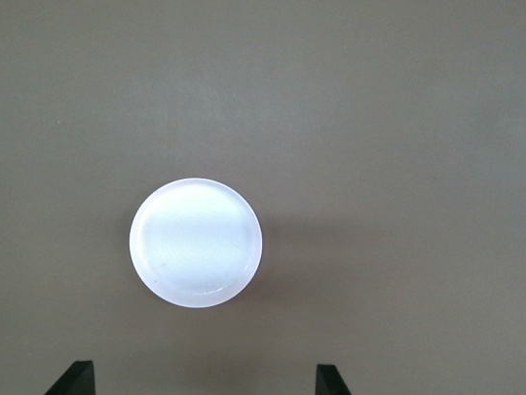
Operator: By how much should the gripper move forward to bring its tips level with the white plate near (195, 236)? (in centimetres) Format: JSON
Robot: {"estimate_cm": 38.6}
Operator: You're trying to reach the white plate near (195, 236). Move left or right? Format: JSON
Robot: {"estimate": "left"}
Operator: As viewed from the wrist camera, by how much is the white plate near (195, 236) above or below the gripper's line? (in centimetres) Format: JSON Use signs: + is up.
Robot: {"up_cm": 1.4}
